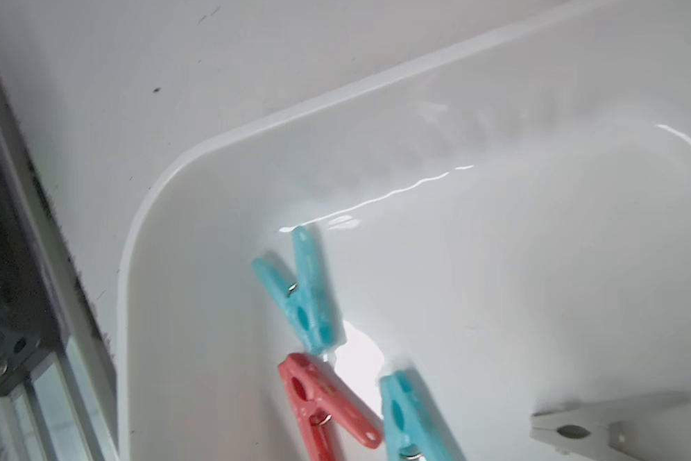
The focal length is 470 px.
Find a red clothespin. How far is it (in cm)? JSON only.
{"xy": [320, 403], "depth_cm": 20.3}
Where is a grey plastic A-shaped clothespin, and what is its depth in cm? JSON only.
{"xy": [588, 430], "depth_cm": 17.6}
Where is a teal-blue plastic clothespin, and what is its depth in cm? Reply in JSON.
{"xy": [301, 296], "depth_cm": 21.5}
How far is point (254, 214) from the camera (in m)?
0.22
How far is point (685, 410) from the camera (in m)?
0.17
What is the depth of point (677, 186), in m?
0.18
